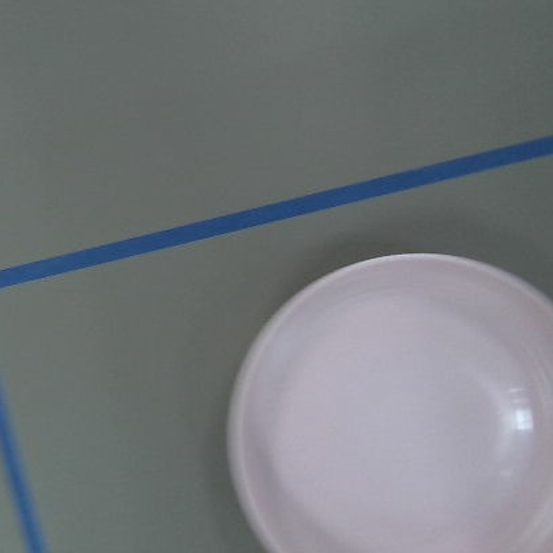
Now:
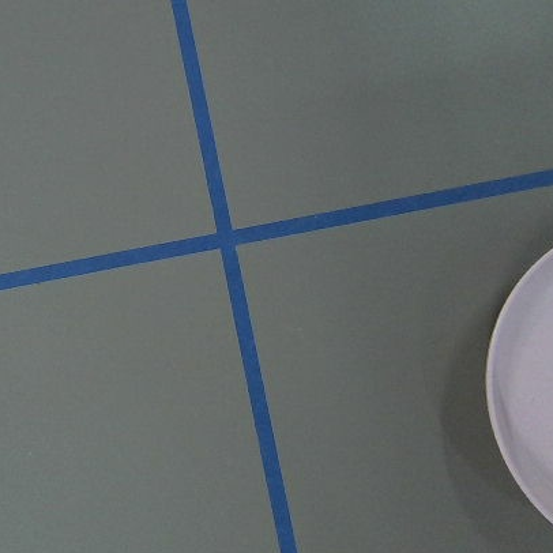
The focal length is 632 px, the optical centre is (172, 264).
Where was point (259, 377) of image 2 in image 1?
[7, 438]
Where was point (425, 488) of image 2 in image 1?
[187, 542]
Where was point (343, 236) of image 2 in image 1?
[91, 278]
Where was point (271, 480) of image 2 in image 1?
[26, 542]
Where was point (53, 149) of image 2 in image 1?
out of view
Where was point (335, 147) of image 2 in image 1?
[78, 176]
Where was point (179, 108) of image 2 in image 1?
out of view
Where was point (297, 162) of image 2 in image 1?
[36, 196]
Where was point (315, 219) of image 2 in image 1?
[59, 261]
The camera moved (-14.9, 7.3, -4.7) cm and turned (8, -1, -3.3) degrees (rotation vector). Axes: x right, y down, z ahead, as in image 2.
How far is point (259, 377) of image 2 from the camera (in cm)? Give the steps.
In image 1: (7, 438)
Lens distortion: small
Corrected for the turn = (7, 438) rotated by (-8, 1, 3.3) degrees = (-2, 526)
Shift in x = -2 - 259 = -261 px
Pixels from centre = -2 - 172 = -174 px
Depth = (focal length × move right - pixels from centre × move ahead) / shift = (632 × (-14.9) - (-174) × (-4.7)) / (-261) = (-9416.8 - 817.8) / (-261) = -10234.6 / (-261) = 39.2 cm
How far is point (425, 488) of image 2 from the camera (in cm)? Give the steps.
In image 1: (187, 542)
Lens distortion: small
Corrected for the turn = (187, 542) rotated by (-8, 1, 3.3) degrees = (180, 656)
Shift in x = 180 - 425 = -245 px
Pixels from centre = 180 - 172 = 8 px
Depth = (focal length × move right - pixels from centre × move ahead) / shift = (632 × (-14.9) - 8 × (-4.7)) / (-245) = (-9416.8 - (-37.6)) / (-245) = -9379.2 / (-245) = 38.3 cm
